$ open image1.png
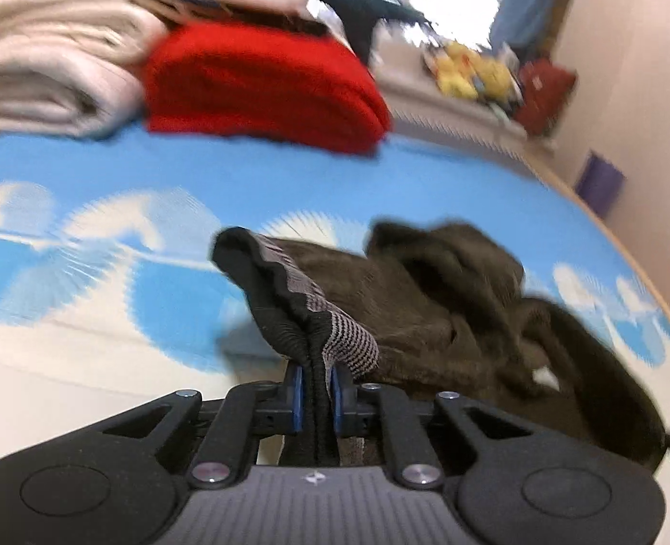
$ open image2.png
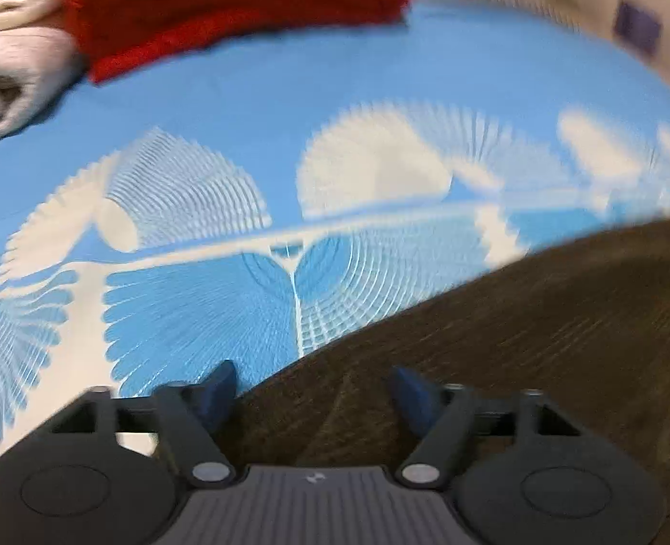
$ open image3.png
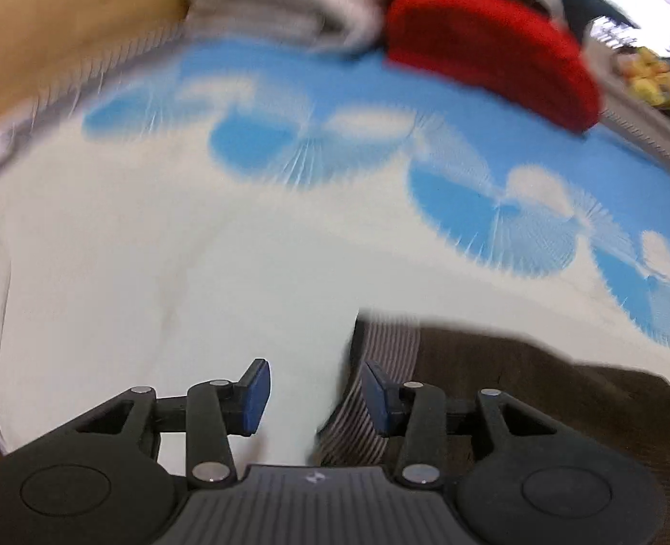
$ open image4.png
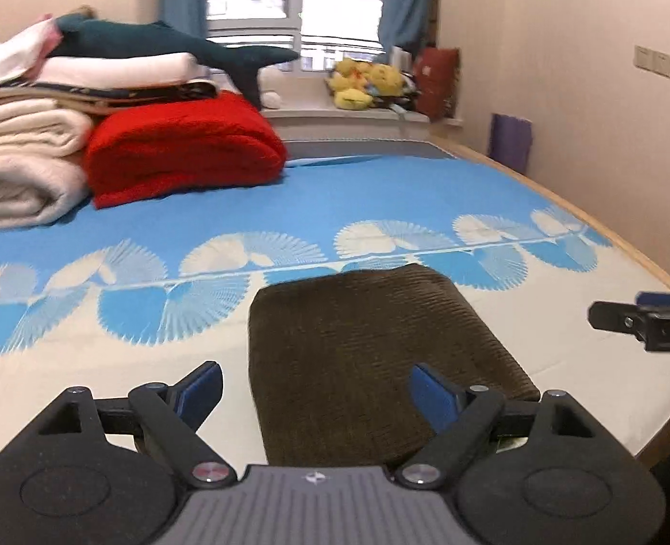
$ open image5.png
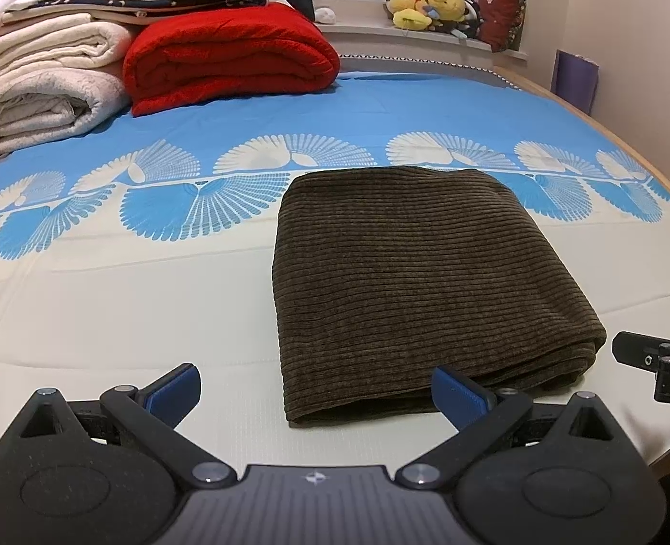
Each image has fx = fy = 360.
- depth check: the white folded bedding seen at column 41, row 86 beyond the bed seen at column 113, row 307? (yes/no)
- Yes
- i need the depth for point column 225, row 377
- 29.1 cm
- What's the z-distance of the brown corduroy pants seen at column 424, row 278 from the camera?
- 31.0 cm
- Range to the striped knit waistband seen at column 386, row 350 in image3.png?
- 21.8 cm
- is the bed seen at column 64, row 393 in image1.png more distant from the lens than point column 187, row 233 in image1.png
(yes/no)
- No
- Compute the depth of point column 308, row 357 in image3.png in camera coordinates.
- 26.9 cm
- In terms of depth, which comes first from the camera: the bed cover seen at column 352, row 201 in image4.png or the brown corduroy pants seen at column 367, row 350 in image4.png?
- The brown corduroy pants
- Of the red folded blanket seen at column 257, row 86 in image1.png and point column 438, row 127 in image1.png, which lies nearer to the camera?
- The red folded blanket seen at column 257, row 86 in image1.png
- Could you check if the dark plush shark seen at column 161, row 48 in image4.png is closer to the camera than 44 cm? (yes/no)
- No
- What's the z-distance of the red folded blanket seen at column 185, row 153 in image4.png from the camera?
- 83.8 cm
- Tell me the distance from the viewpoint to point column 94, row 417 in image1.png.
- 25.3 cm
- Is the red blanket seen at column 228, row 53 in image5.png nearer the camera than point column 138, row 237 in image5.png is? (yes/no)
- No
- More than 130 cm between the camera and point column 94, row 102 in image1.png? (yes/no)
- No
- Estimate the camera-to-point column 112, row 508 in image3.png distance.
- 4.2 cm
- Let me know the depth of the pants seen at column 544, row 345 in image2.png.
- 16.8 cm
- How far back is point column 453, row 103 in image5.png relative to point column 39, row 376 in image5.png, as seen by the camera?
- 61.6 cm
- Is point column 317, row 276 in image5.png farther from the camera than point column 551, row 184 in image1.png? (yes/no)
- No
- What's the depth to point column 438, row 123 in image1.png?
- 127.7 cm
